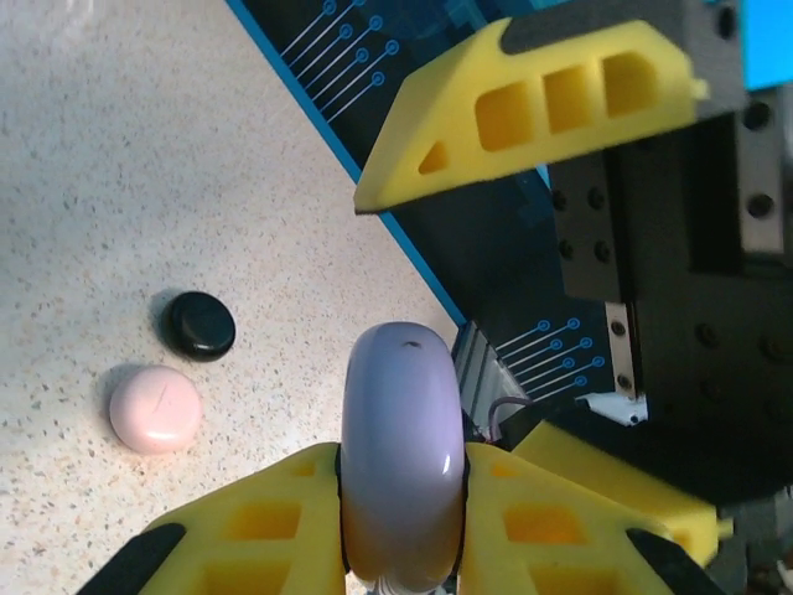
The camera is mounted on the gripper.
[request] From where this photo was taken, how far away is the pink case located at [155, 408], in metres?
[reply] 0.256 metres.
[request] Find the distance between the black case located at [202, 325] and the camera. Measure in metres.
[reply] Close to 0.310 metres.
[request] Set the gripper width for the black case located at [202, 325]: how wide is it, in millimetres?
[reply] Roughly 47 millimetres.
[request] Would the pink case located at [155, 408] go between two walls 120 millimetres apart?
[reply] yes
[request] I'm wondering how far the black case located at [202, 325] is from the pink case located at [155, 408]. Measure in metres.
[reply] Around 0.068 metres, point to point.
